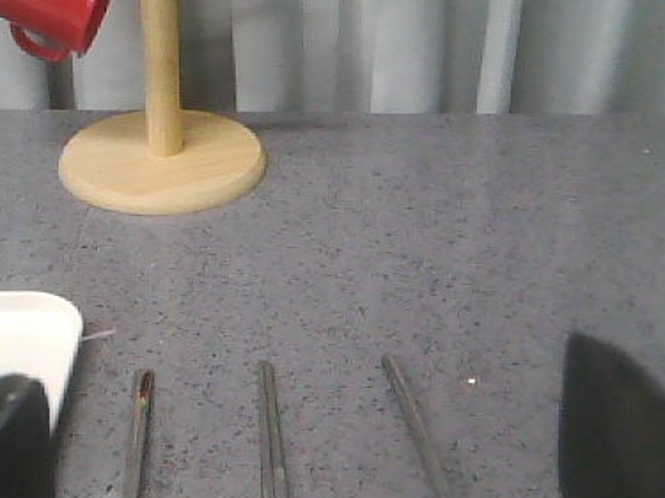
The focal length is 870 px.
> Quick one: depth of pixel [151, 422]? In cm, please. A rough figure will do.
42 cm
> From where the camera stands, is pixel [371, 454] or pixel [158, 82] closer?
pixel [371, 454]
> Seen from the camera, which is farther off, pixel [54, 135] or pixel [343, 442]?
pixel [54, 135]
> At what distance from the camera does pixel [68, 142] appear? In cm, please. A rough figure will do.
66 cm
> How far off is pixel [71, 339] from whoever took this picture? In cm, please. A rough figure will do.
46 cm
> Find the distance between pixel [158, 82] and pixel [68, 142]. In cm, please. A rough figure will do.
11 cm
